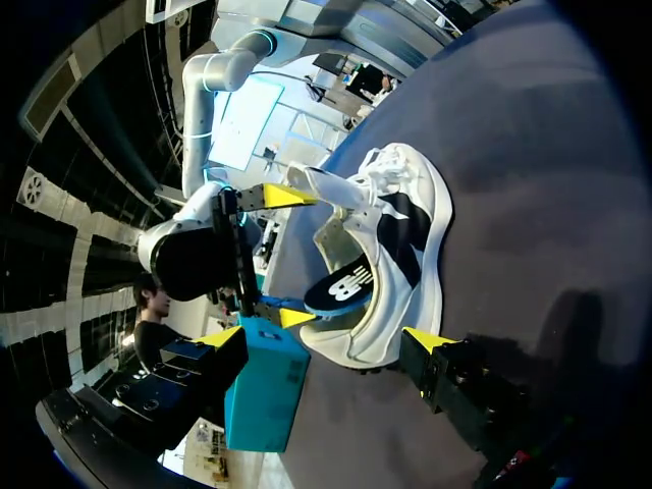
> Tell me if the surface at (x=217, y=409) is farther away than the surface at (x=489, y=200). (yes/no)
no
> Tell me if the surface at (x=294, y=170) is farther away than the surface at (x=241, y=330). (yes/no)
yes
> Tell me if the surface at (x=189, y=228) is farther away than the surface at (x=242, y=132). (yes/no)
no
